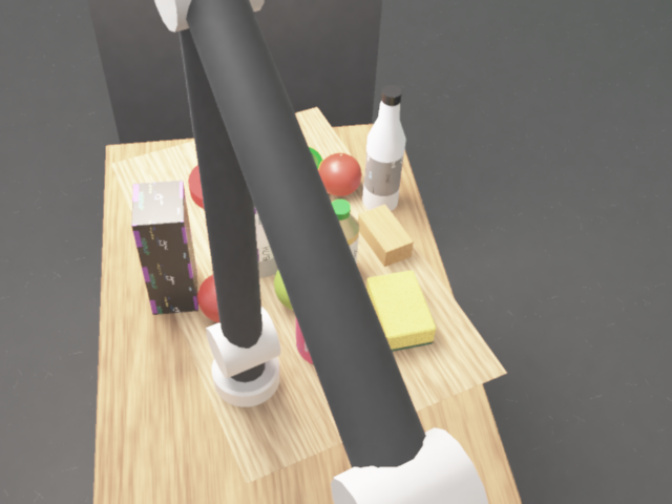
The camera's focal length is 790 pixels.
range to the bottle at column 384, row 153 = 1.2 m
greater camera distance (the box at column 165, row 246, the block at column 384, row 235) = the block
the sponge at column 401, row 310 camera range = 1.1 m
depth reading for the spot at column 202, row 300 = 1.1 m
the spot at column 505, row 87 depth value = 2.8 m
the spot at column 390, row 200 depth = 1.3 m
